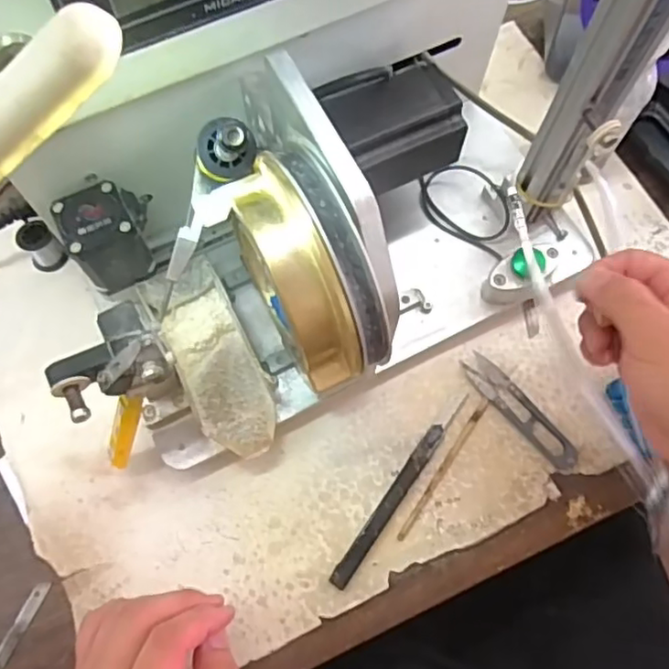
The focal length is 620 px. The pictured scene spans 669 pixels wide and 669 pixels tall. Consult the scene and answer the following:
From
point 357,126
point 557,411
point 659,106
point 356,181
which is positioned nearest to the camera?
point 356,181

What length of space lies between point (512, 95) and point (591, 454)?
12.44 inches

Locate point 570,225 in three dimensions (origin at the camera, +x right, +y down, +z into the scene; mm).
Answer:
(184, -85, 484)

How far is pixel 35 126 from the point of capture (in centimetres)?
19.4

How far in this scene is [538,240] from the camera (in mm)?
476

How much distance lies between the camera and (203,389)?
0.431 m

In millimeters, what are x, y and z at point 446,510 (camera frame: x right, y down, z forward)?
(77, 121, 426)

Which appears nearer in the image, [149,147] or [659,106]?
[149,147]

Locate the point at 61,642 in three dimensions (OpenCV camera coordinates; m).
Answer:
(-0.175, 0.198, 0.400)

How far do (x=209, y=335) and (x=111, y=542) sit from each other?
153mm

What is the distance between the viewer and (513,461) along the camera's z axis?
43.8 cm

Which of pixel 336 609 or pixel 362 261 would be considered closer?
pixel 362 261

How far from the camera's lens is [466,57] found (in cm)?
45.4

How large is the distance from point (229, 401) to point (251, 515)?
80 mm

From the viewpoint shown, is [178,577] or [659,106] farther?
[659,106]

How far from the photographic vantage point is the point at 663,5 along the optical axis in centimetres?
29.4

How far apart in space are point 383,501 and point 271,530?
0.079 m

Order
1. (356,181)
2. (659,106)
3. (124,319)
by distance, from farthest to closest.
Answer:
(659,106)
(124,319)
(356,181)

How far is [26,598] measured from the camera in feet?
1.340

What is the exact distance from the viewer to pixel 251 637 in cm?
39.7

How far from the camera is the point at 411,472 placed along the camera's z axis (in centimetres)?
43.0

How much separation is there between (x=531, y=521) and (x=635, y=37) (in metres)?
0.299

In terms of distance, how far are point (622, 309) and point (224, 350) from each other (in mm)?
259
